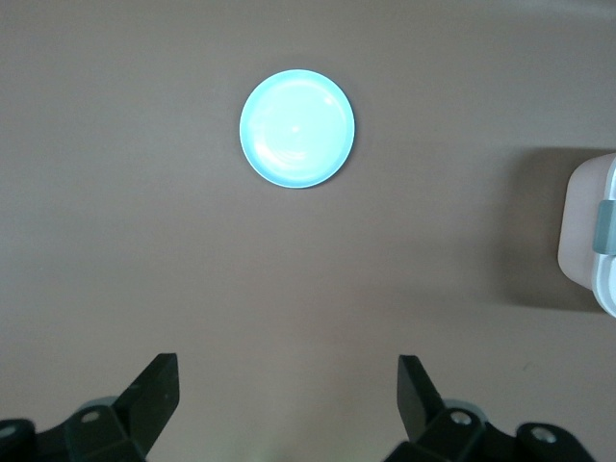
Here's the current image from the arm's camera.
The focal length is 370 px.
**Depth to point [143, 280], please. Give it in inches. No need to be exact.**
26

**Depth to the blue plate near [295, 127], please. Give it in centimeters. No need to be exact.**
61

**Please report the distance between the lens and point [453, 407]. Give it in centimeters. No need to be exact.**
11

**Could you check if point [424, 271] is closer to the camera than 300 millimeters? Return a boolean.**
false

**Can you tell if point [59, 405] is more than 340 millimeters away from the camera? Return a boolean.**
true

